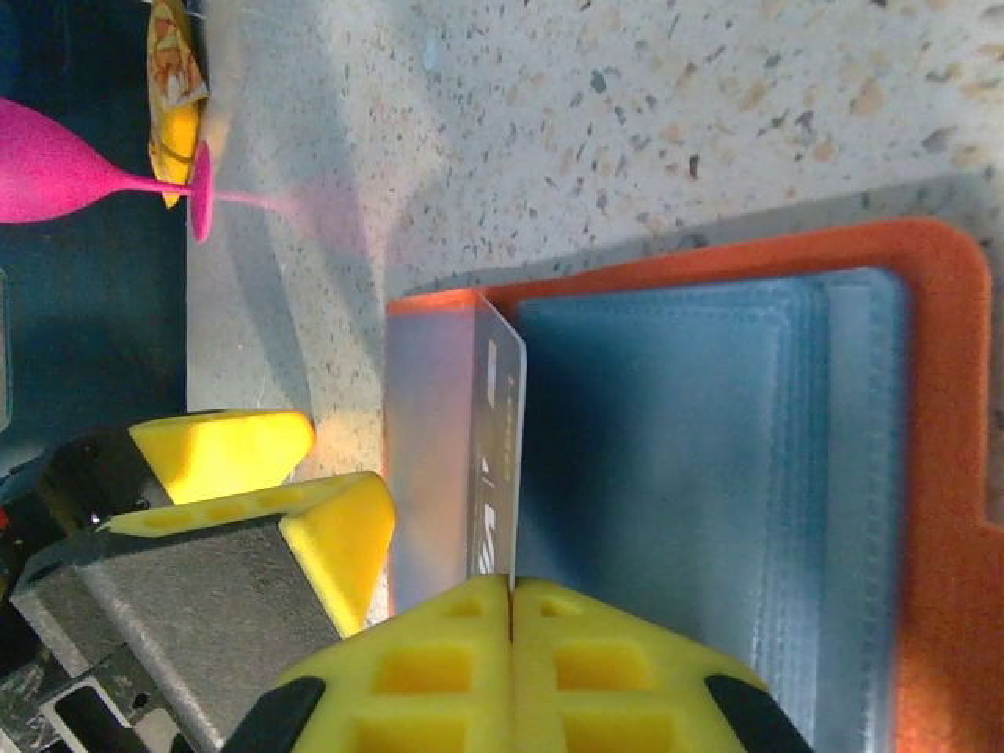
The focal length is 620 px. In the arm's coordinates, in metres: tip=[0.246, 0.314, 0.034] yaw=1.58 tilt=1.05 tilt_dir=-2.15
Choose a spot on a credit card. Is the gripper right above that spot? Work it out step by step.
Credit card: pixel (498, 447)
Spot straight below the gripper: (611, 588)
Gap right in the picture ≈ -0.016 m
Gap up in the picture ≈ 0.024 m
Picture right, in the arm's axes = (cos(yaw), sin(yaw)) = (cos(1.58), sin(1.58)) = (-0.009, 1.000)
Picture up, in the arm's axes = (-sin(yaw), cos(yaw)) = (-1.000, -0.009)
Move = gap right · picture right + gap up · picture up = -0.016 · (-0.009, 1.000) + 0.024 · (-1.000, -0.009) = (-0.024, -0.016) m
New position = tip + move = (0.246, 0.314) + (-0.024, -0.016) = (0.222, 0.298) m
Length of the move = √((-0.024)² + (-0.016)²) = 0.029 m
Lined up (within 0.02 m)? 0.029 ≥ 0.02, so no
